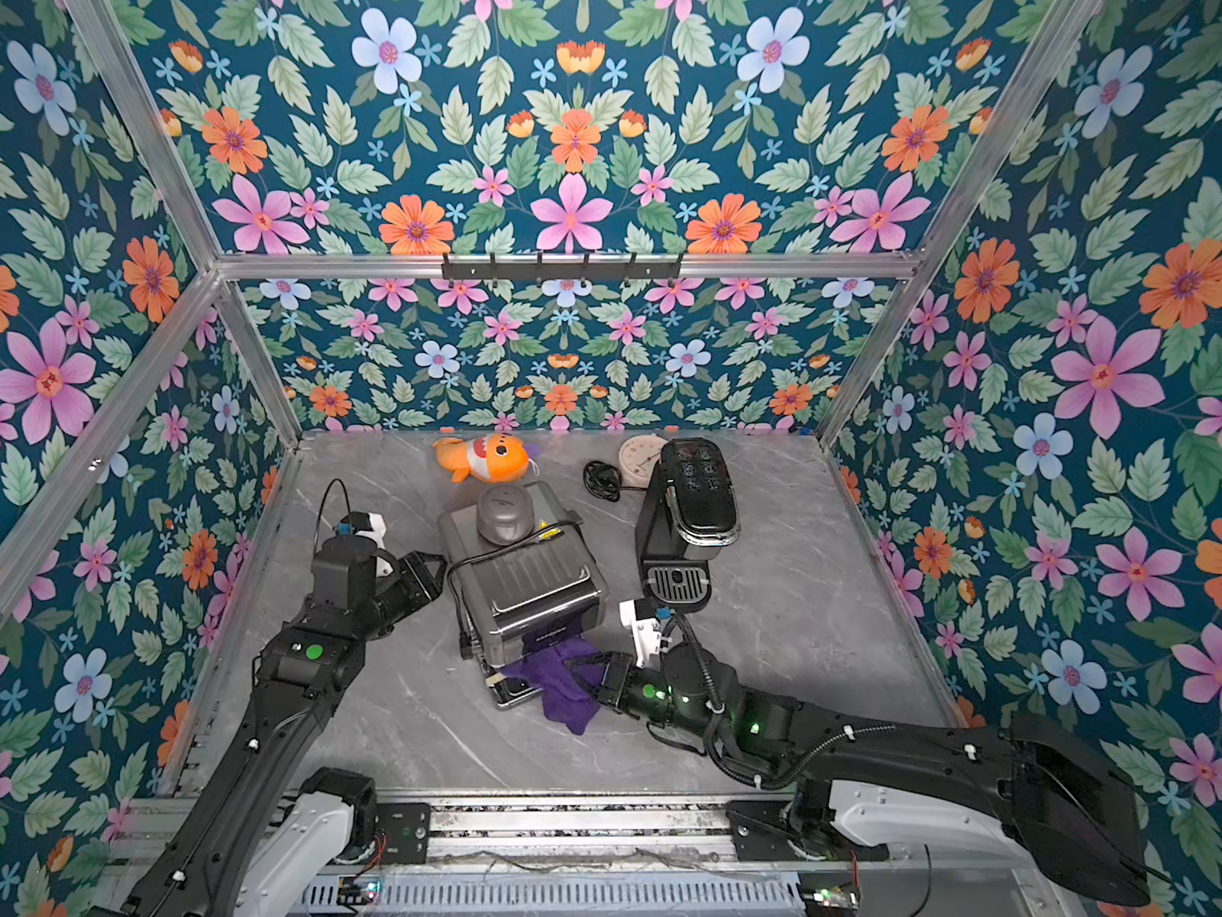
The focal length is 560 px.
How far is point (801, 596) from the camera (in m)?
0.980
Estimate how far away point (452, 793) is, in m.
0.804
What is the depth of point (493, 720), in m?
0.851
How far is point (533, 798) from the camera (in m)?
0.789
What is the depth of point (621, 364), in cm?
113.1
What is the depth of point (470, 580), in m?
0.699
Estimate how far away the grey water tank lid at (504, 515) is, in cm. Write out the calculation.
Edge pixels: (504, 483), (504, 547)
Real size ~ 8.3 cm
Size in the image = 547 - 483 = 64 px
Distance = focal length * real size / size in the image = 560 * 8.3 / 64 = 72.6 cm
